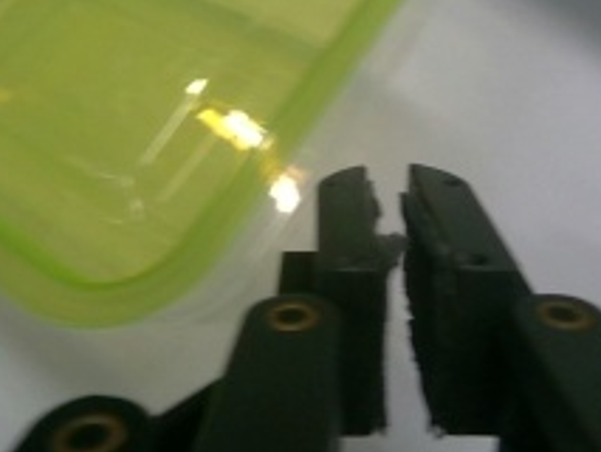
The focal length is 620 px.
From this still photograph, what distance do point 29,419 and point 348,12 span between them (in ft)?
0.449

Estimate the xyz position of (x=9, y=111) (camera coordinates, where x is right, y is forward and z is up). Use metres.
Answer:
(-0.086, 0.185, 0.034)

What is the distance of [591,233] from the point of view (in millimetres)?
142

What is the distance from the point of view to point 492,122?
0.158m

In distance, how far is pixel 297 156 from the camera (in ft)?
0.537

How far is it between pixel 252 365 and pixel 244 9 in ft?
0.482

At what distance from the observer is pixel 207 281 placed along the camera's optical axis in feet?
0.485

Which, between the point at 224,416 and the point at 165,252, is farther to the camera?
the point at 165,252

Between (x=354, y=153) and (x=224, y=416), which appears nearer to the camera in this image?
(x=224, y=416)

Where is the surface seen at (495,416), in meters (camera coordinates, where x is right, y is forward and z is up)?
(0.025, 0.078, -0.024)

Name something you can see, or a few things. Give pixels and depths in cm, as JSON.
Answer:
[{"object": "lid", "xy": [63, 57], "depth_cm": 19.0}]

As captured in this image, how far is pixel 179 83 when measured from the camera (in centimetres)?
18.0

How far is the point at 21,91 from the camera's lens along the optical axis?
7.38 inches

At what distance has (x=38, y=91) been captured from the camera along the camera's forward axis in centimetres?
18.6

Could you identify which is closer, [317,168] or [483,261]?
[483,261]

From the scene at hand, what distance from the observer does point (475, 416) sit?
0.079m

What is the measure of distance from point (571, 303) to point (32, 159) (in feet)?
0.502

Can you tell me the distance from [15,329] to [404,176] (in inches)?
4.10
